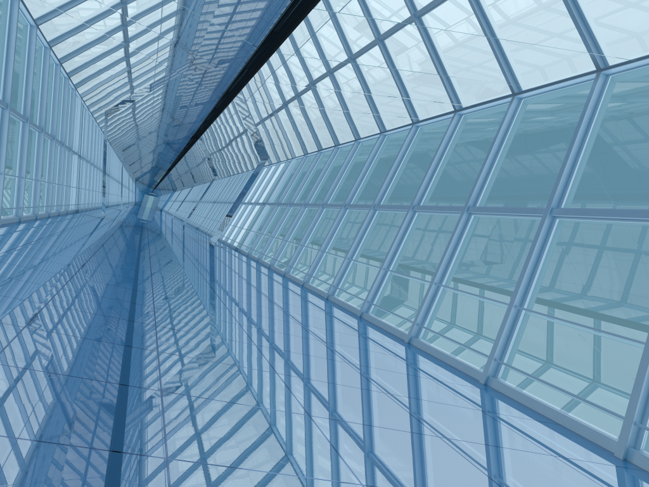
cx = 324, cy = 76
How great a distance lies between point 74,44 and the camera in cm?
1320

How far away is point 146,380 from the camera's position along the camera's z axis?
139 inches

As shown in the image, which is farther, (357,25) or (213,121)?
(213,121)

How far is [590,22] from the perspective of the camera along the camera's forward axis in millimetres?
6087

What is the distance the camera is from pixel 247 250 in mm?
36142

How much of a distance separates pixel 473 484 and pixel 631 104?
54695 millimetres

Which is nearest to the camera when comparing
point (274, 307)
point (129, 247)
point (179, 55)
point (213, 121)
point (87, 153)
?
point (274, 307)

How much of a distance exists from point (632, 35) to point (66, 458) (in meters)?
6.70

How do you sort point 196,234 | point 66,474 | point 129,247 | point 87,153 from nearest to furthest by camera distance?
point 66,474 → point 129,247 → point 87,153 → point 196,234

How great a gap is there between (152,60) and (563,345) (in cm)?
4342

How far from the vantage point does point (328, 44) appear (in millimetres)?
7354

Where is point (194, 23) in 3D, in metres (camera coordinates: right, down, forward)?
(-1.96, -0.80, 8.08)

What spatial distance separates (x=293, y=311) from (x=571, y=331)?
4263 cm

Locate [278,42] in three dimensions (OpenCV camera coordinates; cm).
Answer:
(-67, -49, 787)

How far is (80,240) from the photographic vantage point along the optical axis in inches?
445

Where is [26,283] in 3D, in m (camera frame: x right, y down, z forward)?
(-3.13, 2.18, 5.63)

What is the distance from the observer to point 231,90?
11.4m

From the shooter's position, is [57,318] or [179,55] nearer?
[57,318]

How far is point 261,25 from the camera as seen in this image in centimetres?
704

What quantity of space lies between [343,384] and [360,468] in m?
1.82

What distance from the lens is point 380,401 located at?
14.7 ft

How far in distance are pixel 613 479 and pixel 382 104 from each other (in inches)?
310

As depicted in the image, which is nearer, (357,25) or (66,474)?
(66,474)
